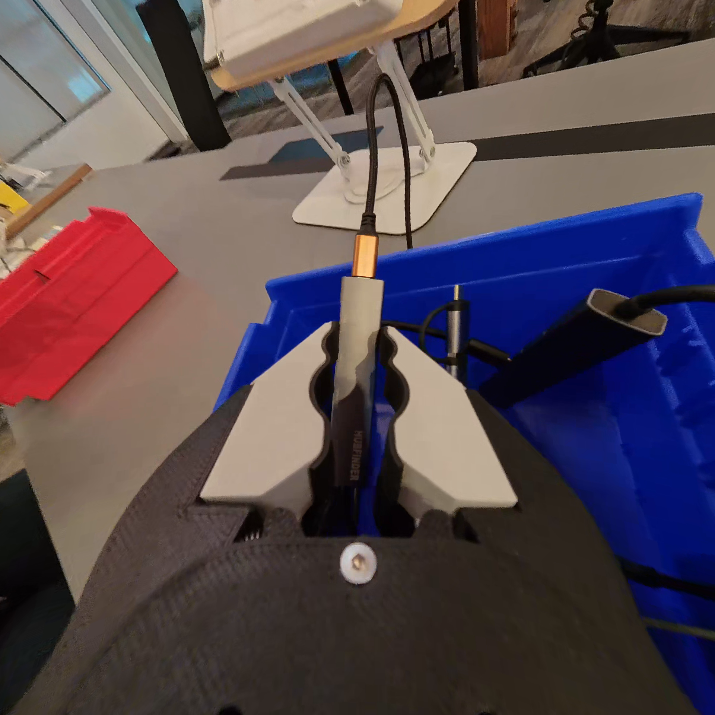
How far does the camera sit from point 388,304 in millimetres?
182

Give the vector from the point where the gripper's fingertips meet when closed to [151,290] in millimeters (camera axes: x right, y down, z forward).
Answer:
(-330, -93, 328)

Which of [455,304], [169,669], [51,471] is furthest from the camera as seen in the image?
[51,471]

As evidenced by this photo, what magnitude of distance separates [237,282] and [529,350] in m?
0.393

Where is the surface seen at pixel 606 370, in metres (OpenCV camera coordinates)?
(0.150, 0.008, 0.181)

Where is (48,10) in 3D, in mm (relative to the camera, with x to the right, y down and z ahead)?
(-3387, -3803, 3289)

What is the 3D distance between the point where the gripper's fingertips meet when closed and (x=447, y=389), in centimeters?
7.0

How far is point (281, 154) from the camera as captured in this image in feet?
2.019

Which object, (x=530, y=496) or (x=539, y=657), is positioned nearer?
(x=539, y=657)

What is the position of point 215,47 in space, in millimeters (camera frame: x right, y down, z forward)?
(-157, -342, 331)

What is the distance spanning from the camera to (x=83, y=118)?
3723mm

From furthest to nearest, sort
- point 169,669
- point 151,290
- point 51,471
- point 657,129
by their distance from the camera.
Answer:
point 151,290
point 51,471
point 657,129
point 169,669

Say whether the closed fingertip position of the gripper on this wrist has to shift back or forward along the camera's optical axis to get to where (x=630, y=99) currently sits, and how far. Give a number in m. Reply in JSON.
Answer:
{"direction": "forward", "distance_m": 0.160}

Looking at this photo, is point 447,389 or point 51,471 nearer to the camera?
point 447,389

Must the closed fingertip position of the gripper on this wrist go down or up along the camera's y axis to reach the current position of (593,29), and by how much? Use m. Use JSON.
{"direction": "up", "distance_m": 1.412}

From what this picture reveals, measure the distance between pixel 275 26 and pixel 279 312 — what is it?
0.866 feet

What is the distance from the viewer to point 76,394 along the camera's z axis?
415mm

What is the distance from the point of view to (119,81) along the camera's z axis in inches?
152.25

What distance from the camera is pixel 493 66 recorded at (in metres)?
1.974

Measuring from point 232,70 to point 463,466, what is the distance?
1.437ft

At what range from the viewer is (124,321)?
0.467 metres

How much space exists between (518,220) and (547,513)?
29.9 centimetres

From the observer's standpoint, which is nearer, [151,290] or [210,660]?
[210,660]

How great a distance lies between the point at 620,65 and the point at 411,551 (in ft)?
1.840

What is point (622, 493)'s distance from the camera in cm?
15.5

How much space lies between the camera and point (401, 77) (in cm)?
28.3

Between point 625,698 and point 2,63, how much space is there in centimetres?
584.9
